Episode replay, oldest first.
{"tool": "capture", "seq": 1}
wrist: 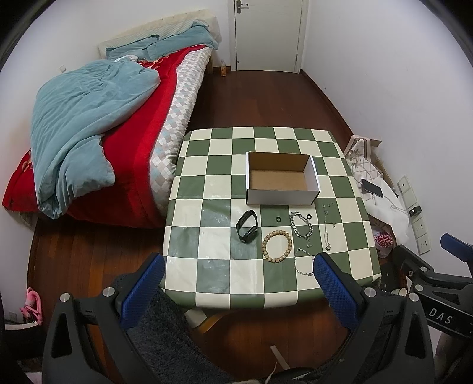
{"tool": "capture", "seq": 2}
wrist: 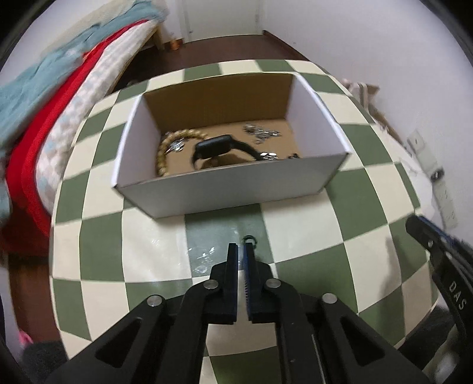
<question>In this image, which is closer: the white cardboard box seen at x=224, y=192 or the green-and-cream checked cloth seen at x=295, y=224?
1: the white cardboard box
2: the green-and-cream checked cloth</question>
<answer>1: the white cardboard box</answer>
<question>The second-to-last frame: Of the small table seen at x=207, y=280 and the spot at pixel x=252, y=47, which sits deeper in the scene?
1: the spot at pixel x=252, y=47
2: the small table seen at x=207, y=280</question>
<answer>1: the spot at pixel x=252, y=47</answer>
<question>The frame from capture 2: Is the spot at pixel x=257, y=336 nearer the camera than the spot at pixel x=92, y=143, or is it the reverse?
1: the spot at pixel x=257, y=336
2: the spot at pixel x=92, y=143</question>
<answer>1: the spot at pixel x=257, y=336</answer>
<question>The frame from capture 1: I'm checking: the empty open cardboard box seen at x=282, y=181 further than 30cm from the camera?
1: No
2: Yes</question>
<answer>2: Yes</answer>
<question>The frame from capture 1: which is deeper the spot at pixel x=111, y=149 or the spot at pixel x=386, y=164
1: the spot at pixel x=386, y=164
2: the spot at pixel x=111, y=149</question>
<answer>1: the spot at pixel x=386, y=164</answer>
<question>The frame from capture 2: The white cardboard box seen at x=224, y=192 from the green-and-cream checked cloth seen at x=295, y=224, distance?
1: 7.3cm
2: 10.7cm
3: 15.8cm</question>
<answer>1: 7.3cm</answer>
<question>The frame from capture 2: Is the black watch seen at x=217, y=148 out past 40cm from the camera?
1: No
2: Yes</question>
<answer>1: No</answer>
